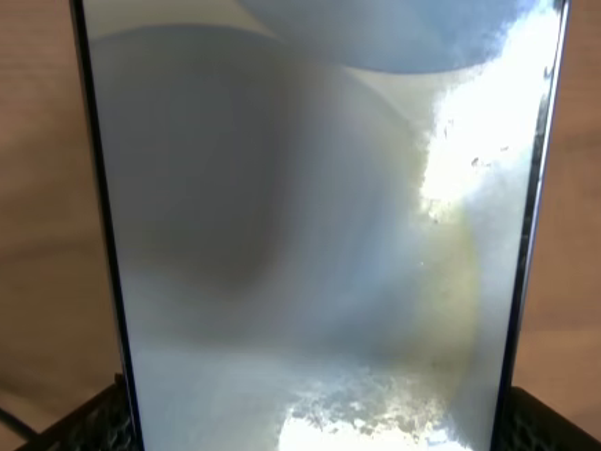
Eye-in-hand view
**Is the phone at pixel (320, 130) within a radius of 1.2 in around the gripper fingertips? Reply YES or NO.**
NO

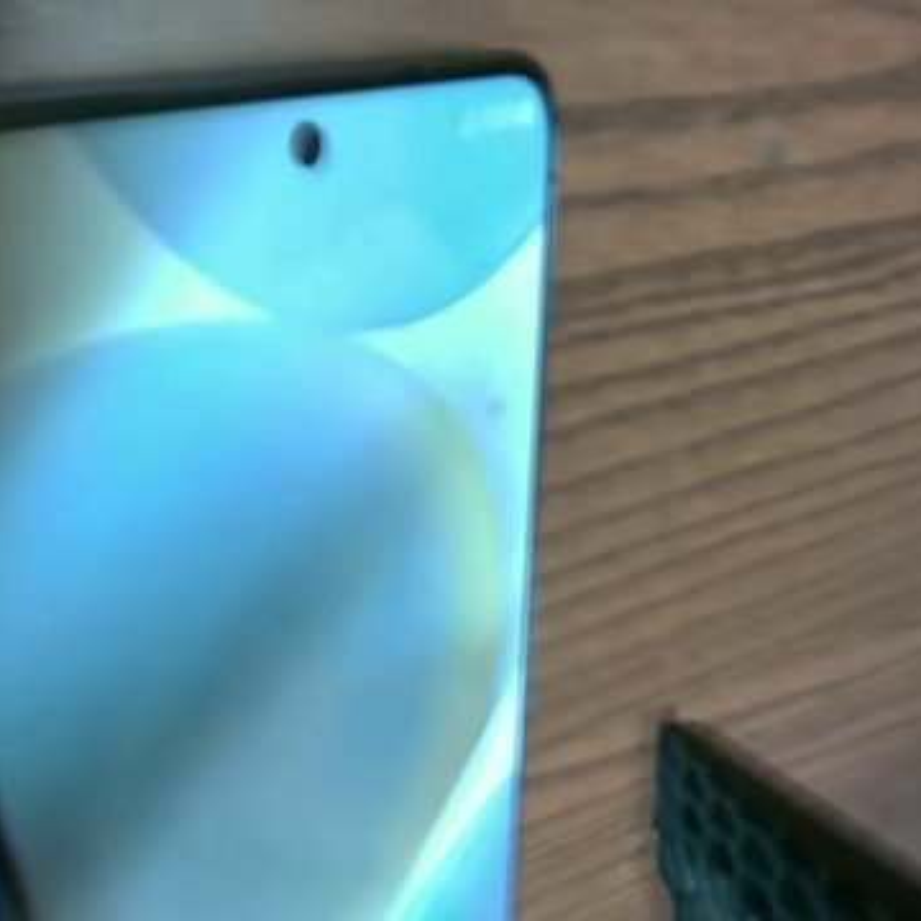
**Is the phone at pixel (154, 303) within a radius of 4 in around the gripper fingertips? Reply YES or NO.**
YES

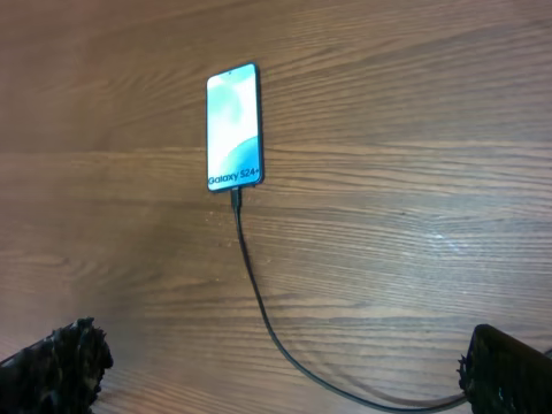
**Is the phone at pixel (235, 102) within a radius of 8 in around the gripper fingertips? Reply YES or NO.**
NO

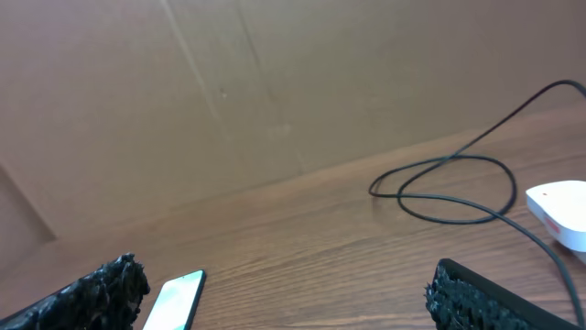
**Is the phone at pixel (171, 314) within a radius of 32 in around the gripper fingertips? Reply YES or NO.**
YES

